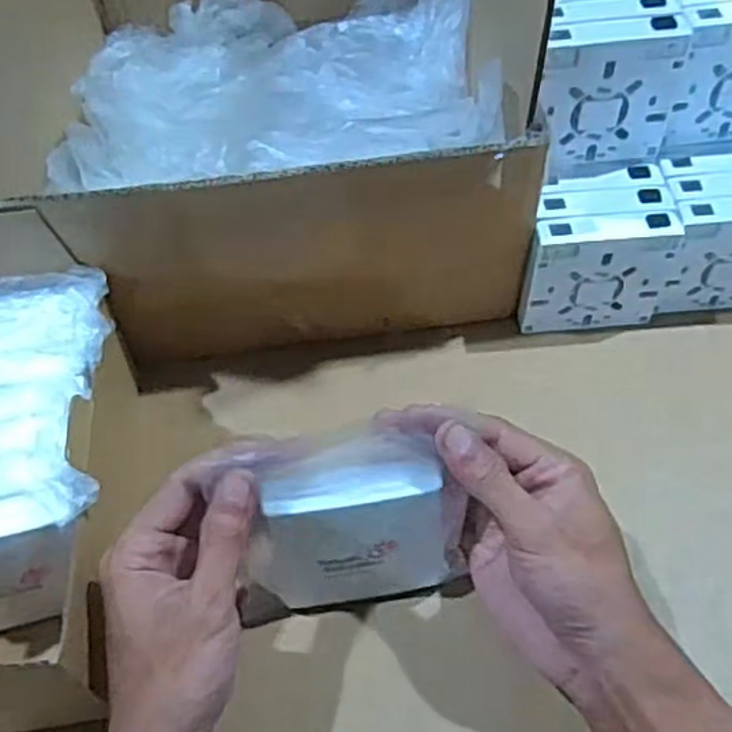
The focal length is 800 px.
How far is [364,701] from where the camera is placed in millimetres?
406

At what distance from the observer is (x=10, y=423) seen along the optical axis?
0.393 meters

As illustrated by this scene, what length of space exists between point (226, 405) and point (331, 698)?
7.41 inches

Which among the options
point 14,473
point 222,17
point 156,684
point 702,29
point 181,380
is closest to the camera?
point 156,684

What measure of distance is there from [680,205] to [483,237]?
12.2 cm

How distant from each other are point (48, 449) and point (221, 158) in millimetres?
234

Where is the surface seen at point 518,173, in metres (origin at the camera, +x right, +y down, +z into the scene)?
(0.082, -0.103, 0.427)

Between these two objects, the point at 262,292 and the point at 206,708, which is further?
the point at 262,292

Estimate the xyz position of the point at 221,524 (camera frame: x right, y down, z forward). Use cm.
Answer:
(-6.2, 6.8, 34.5)

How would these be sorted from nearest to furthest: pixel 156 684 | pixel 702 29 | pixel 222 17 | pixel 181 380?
pixel 156 684 → pixel 702 29 → pixel 181 380 → pixel 222 17

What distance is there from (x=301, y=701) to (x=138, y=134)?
14.26 inches

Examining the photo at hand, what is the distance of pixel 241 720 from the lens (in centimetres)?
40.5

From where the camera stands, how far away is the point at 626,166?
19.61 inches

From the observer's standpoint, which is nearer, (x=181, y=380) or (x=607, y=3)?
(x=607, y=3)

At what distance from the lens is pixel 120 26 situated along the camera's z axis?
630 millimetres

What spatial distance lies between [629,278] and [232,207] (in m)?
0.248

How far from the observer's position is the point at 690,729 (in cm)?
32.9

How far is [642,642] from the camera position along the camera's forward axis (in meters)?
0.340

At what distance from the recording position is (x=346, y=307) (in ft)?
1.662

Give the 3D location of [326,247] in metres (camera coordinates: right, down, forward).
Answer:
(-0.023, -0.069, 0.465)

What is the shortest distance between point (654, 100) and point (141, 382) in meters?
0.358

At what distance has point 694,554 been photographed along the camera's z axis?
448 mm

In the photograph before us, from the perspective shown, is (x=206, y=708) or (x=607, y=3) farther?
(x=607, y=3)
